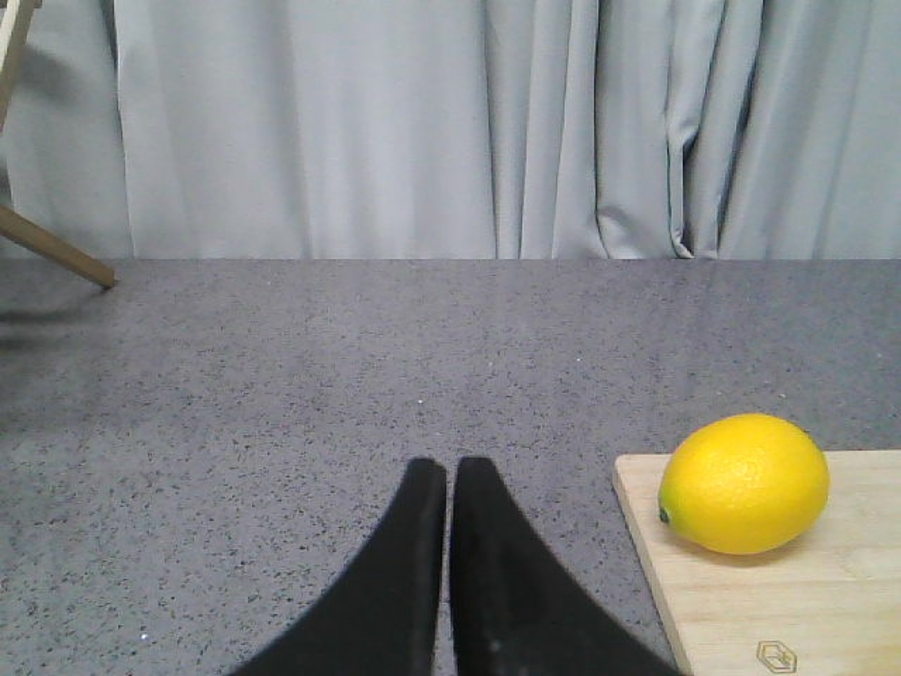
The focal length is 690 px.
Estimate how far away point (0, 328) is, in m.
0.586
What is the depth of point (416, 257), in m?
0.728
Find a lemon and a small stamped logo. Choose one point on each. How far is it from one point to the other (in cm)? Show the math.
Lemon: pixel (746, 482), depth ≈ 32.9 cm
Small stamped logo: pixel (775, 654), depth ≈ 30.8 cm
Offset across the image ≈ 7.0 cm
Depth offset = 32.9 - 30.8 = 2.1 cm
Straight-line distance = sqrt(offset across the image^2 + depth offset^2) = sqrt(7.0^2 + 2.1^2) = 7.3 cm
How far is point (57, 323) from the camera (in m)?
0.594
